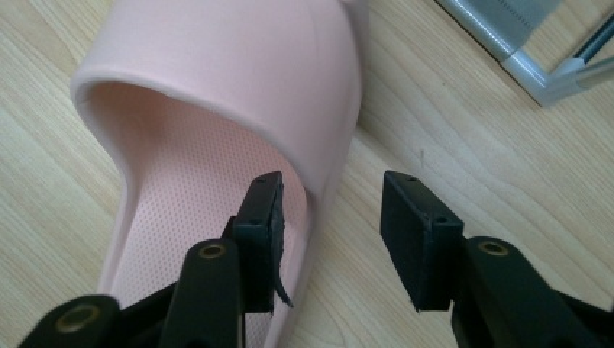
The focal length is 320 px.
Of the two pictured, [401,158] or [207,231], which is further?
[401,158]

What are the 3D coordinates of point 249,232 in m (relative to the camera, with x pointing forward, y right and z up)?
(0.072, -0.013, -0.013)

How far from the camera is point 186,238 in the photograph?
134 millimetres

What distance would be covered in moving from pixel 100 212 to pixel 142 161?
0.055 meters

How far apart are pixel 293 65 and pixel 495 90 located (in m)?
0.133

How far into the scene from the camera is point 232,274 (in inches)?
2.45

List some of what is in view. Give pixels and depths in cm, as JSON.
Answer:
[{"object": "rack", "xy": [539, 68], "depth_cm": 16.7}]

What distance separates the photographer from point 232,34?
0.308 feet

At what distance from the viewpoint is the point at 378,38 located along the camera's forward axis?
0.174m

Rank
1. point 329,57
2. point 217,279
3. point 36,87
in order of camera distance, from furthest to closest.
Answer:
1. point 36,87
2. point 329,57
3. point 217,279

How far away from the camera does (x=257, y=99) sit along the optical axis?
0.294 ft

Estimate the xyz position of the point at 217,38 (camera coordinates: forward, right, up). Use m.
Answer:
(0.091, -0.026, 0.039)

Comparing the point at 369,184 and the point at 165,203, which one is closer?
the point at 165,203

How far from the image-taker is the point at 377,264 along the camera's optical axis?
0.545ft

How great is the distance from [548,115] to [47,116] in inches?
10.66

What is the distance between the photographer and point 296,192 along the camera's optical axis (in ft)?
0.445

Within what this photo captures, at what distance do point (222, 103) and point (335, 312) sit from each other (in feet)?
0.414

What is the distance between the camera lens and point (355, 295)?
6.48 inches
